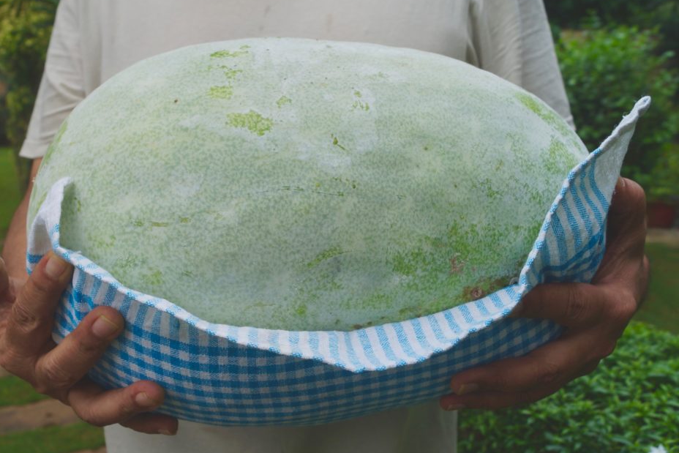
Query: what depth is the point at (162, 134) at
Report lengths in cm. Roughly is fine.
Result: Roughly 84 cm.
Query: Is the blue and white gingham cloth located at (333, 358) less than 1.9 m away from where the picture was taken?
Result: Yep.
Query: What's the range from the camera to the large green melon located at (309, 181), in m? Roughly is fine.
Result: Roughly 0.81 m.
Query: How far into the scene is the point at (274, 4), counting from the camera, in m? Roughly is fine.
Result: Roughly 1.05 m.
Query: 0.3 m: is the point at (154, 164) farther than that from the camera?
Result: Yep.
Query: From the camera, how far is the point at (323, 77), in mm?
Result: Roughly 853 mm.
